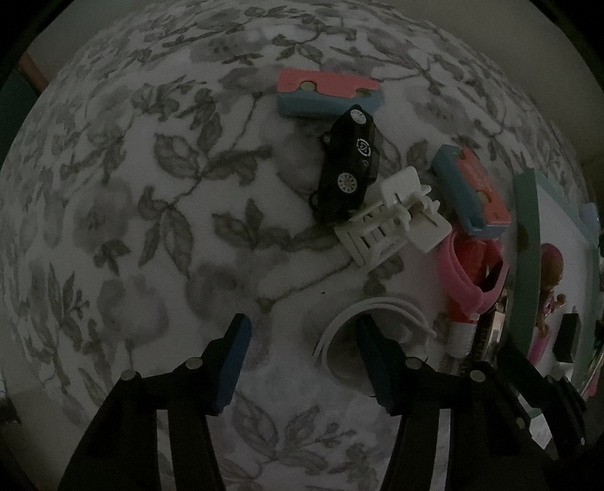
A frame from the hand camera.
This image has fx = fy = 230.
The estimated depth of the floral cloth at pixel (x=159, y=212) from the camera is 12.3 cm.
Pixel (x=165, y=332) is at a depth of 11.6 cm.
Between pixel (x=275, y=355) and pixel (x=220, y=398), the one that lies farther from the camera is pixel (x=275, y=355).
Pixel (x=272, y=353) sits 11.8 cm from the camera.
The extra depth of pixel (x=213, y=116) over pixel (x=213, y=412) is 7.1 cm.
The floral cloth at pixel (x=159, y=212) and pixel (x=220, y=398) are 11.4 cm apart.
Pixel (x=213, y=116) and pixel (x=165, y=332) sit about 14.6 cm from each other.
